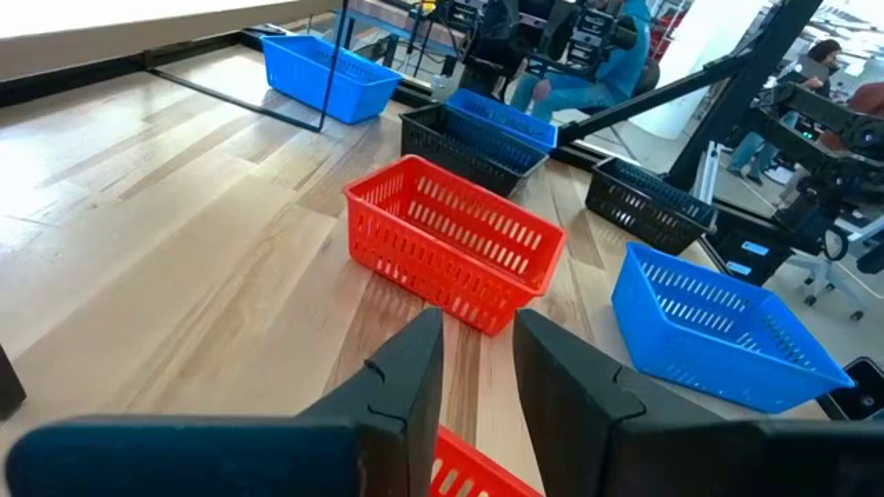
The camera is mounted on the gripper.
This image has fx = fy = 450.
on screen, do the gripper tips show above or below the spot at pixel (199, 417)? above
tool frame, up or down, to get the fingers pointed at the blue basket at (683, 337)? down
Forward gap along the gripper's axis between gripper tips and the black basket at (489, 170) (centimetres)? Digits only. 38.7
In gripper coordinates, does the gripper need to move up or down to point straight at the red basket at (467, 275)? down
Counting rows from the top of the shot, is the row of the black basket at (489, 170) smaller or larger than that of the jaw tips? smaller
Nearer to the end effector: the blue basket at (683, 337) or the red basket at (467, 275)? red basket
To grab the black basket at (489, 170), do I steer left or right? right
